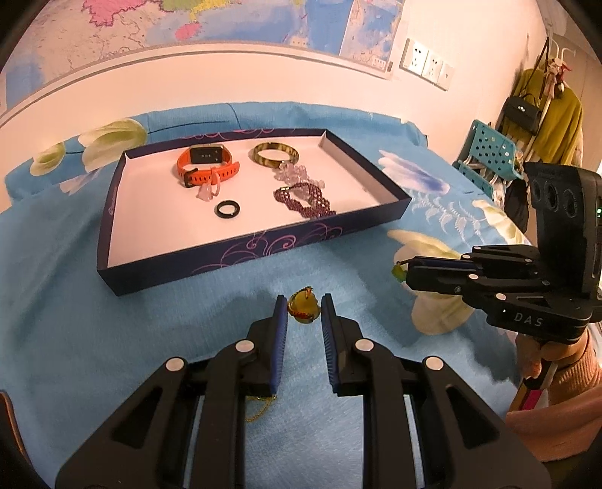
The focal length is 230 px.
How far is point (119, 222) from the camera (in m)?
0.168
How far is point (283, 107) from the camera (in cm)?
36.2
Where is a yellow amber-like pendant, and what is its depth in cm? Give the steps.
Pixel: (304, 309)
Edge pixels: (296, 292), (310, 323)
Size in pixels = √((310 - 296)² + (323 - 292)²) = 34 px
Physical size ≈ 1.9 cm
Distance = focal length × physical size / size in pixels = 230 × 1.9 / 34 = 12.9 cm
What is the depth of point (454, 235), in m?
0.262
